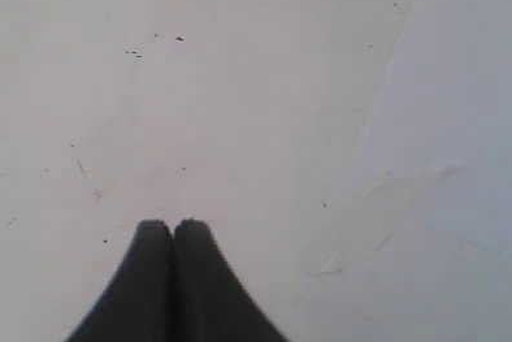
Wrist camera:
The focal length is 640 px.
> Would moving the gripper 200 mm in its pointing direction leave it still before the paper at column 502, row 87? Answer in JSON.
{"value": false}
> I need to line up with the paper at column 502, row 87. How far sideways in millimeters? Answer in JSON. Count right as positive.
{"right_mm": 145}
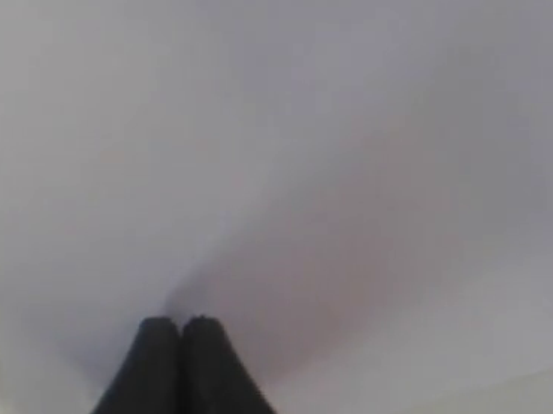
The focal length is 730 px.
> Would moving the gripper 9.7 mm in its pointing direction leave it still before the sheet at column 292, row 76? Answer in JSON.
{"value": true}
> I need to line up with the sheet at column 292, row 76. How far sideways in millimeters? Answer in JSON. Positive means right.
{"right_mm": 19}
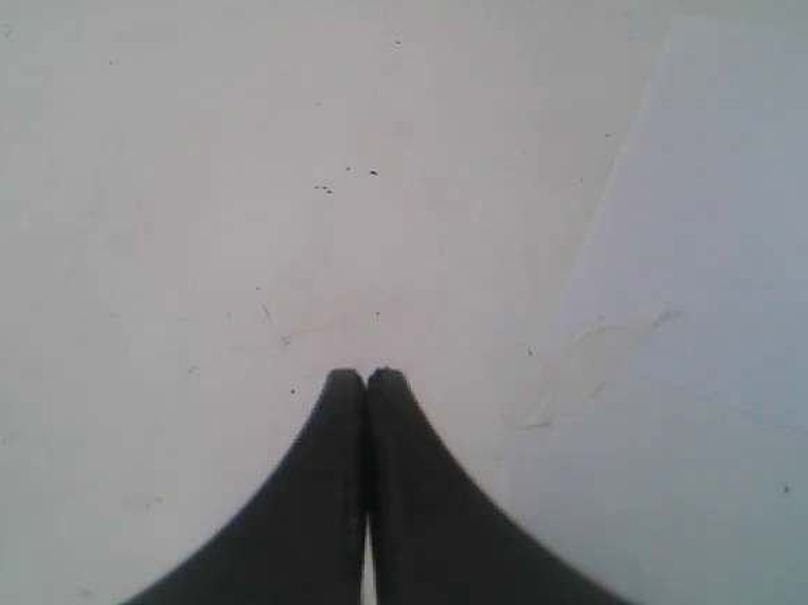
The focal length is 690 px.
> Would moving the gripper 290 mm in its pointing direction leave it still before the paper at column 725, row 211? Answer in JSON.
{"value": false}
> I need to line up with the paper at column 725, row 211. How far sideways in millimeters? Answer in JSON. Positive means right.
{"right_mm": 149}
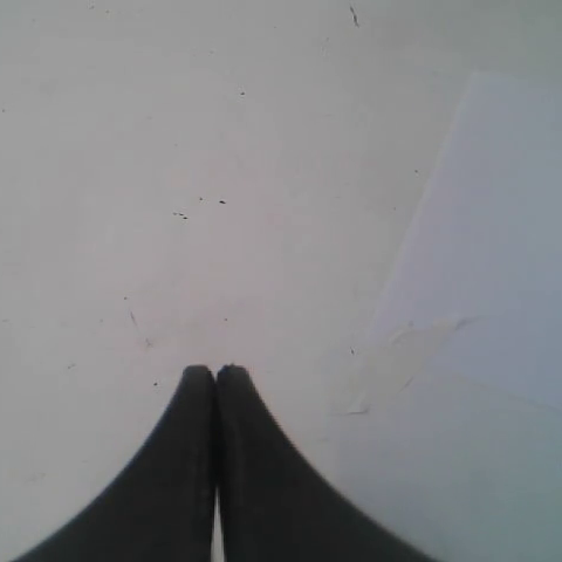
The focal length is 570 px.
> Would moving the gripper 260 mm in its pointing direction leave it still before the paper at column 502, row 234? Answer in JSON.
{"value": false}
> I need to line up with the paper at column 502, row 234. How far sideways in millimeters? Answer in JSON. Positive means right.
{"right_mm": 144}
